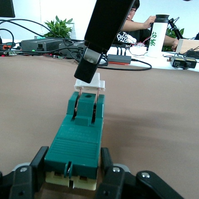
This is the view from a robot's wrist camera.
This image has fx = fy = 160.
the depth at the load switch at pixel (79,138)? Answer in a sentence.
The distance between the lens and the load switch at pixel (79,138) is 5.9 inches.

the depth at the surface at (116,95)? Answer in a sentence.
The distance between the lens and the surface at (116,95) is 13.3 inches.

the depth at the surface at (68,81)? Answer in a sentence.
The distance between the lens and the surface at (68,81) is 15.5 inches.

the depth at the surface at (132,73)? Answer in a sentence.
The distance between the lens and the surface at (132,73) is 20.2 inches.

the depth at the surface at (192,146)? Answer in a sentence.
The distance between the lens and the surface at (192,146) is 8.2 inches.

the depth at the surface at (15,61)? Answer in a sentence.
The distance between the lens and the surface at (15,61) is 21.5 inches.

